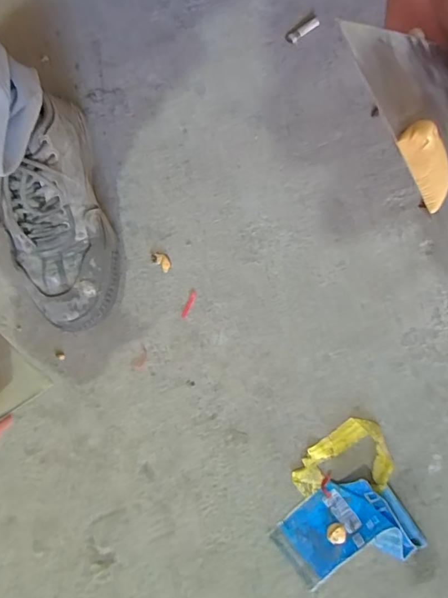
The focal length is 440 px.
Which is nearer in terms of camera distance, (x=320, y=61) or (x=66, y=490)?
(x=66, y=490)

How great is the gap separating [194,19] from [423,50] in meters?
0.464

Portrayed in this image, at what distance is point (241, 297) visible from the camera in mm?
474

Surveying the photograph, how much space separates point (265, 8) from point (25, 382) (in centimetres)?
48.4

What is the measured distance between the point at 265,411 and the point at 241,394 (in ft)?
0.096

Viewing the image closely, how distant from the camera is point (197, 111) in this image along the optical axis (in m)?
0.503

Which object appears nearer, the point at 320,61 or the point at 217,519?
the point at 217,519

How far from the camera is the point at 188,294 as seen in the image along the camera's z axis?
477 millimetres

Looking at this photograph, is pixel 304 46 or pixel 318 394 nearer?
pixel 318 394

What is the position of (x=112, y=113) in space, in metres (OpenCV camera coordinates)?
(-0.130, -0.217, 0.511)

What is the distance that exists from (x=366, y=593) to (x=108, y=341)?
1.156 ft

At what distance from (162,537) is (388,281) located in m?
0.344

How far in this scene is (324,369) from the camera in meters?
0.458

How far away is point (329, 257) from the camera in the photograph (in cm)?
47.1

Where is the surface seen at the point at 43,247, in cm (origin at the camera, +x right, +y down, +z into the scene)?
(-17.7, -5.1, 43.6)

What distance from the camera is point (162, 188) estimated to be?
1.619ft

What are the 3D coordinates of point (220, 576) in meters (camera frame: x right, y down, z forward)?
(-0.003, 0.265, 0.431)

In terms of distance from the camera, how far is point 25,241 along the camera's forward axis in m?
0.438

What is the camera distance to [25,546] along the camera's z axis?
445mm

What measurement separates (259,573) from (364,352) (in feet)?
0.775

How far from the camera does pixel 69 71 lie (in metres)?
0.519
